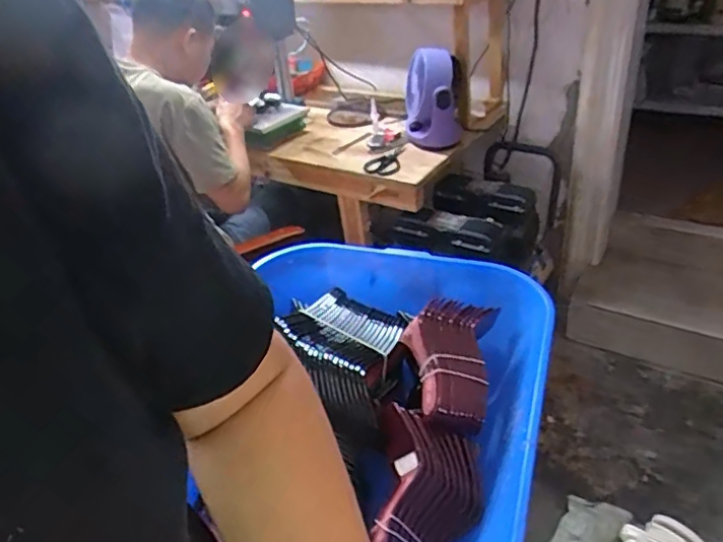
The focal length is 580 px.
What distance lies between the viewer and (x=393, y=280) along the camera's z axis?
107.6 cm

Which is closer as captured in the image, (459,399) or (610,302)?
(459,399)

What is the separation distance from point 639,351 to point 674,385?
13.7cm

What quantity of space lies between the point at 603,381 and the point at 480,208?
29.26 inches

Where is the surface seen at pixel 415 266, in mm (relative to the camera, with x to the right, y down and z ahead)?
(95, -8, 1026)

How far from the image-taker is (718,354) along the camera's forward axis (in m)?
1.671

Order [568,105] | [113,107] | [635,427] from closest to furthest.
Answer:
[113,107], [635,427], [568,105]

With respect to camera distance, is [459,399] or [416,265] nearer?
[459,399]

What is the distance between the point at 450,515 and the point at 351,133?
1267 mm

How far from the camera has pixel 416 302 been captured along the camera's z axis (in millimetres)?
1070

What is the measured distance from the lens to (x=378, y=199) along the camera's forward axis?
1.516 metres

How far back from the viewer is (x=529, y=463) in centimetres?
69.1

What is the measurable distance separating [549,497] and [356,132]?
3.789 ft

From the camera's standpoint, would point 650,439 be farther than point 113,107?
Yes

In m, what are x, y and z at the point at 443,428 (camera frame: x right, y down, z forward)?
(0.107, 0.206, 0.762)

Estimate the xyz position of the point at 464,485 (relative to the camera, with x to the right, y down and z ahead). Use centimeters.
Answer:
(13.0, 27.0, 73.5)

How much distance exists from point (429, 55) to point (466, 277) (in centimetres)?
84.7

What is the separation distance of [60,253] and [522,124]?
1909mm

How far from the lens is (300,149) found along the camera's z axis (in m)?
1.674

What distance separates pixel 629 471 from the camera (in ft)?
4.959

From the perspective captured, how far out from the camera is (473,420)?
30.26 inches

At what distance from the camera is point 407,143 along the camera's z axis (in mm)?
1673

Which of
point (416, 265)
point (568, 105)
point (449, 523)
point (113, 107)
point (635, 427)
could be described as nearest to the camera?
point (113, 107)
